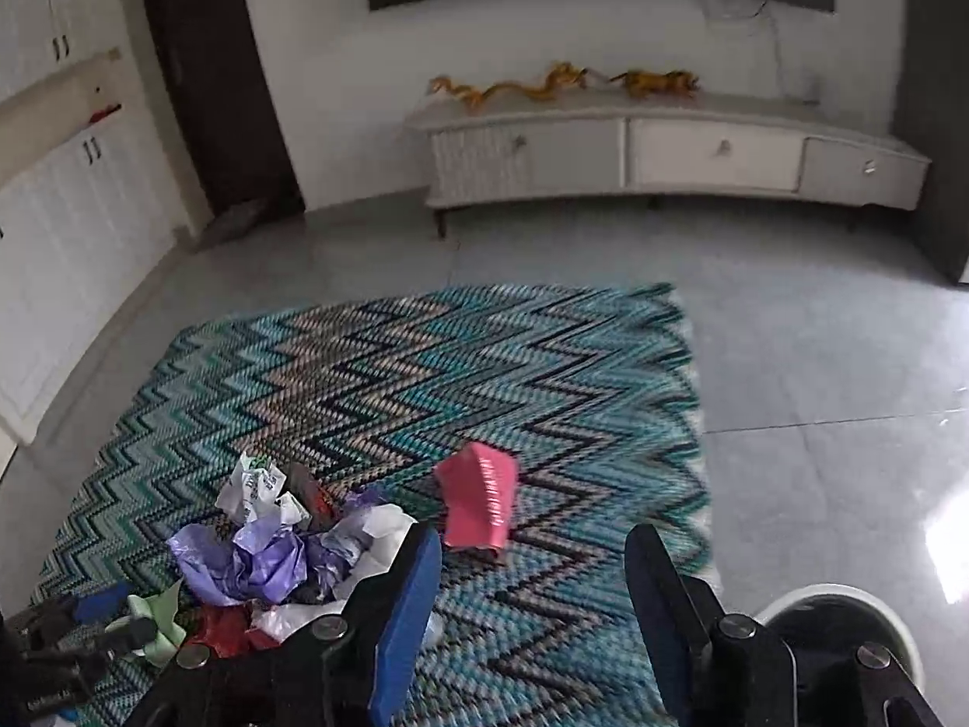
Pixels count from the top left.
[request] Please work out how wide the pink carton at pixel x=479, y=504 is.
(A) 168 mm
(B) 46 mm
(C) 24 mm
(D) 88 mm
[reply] B
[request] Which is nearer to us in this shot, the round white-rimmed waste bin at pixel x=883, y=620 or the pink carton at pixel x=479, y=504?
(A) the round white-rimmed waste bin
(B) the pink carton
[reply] B
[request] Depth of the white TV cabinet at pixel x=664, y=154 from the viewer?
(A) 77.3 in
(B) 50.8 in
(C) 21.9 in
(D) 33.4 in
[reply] B
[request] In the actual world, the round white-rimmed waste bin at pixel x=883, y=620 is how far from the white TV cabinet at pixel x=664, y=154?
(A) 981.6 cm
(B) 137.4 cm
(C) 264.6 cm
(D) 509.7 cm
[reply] B
